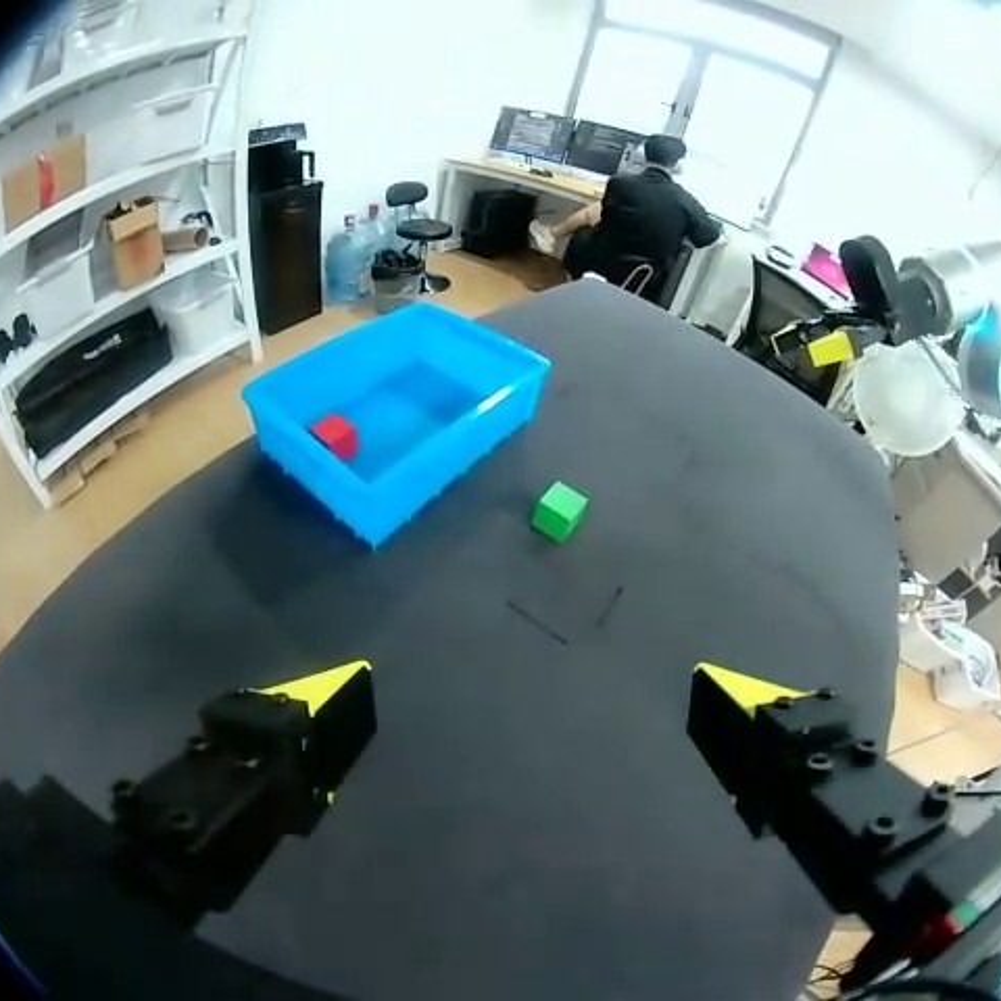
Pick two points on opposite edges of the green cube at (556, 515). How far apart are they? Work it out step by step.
Actual size ≈ 4.1 cm
Edges: (546, 532), (573, 488)
Apparent size = sqrt((573 - 546)^2 + (532 - 488)^2) = 52 px
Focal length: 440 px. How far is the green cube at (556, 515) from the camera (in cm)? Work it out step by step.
Distance = focal length * actual size / apparent size = 440 * 4.1 / 52 = 34.7 cm
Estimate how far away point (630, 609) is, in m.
0.324
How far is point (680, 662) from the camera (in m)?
0.303
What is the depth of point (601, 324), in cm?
64.1
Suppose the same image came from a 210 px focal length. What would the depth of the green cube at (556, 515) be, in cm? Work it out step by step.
Distance = focal length * actual size / apparent size = 210 * 4.1 / 52 = 16.6 cm
